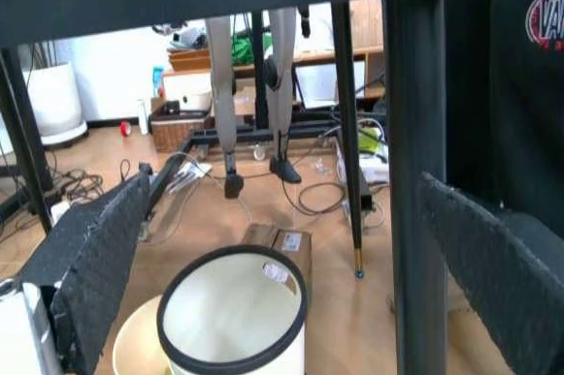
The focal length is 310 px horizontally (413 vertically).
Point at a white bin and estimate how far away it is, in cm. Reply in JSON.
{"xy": [232, 310], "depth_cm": 59.3}
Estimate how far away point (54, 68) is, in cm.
242.0
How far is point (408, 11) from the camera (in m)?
0.23
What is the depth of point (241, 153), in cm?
214.3
